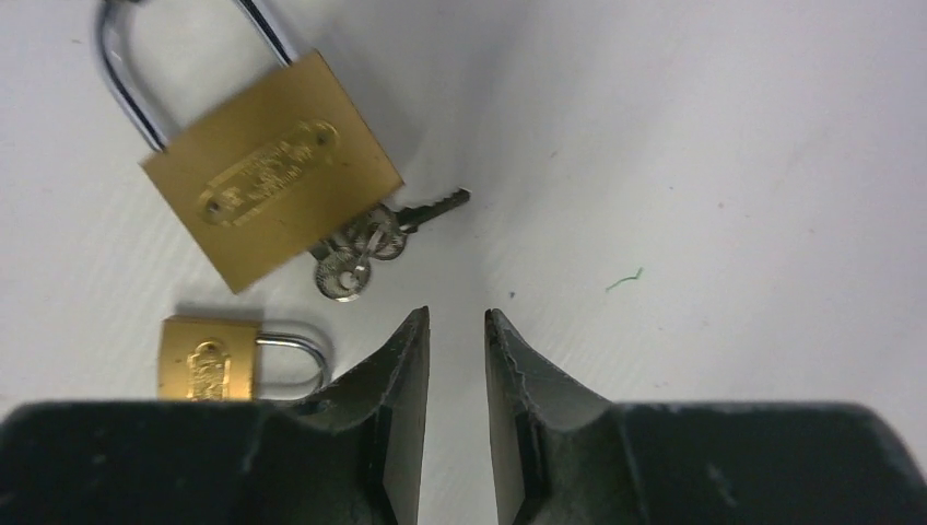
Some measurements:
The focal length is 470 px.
Figure out the distance from the fingertips to the shackle seen at (137, 106).
Options: 12 cm | 19 cm
12 cm
is the gripper right of the bigger brass padlock seen at (274, 170)
Options: No | Yes
Yes
distance camera the bigger brass padlock seen at (274, 170)
Options: 22 cm | 10 cm | 14 cm | 6 cm
14 cm
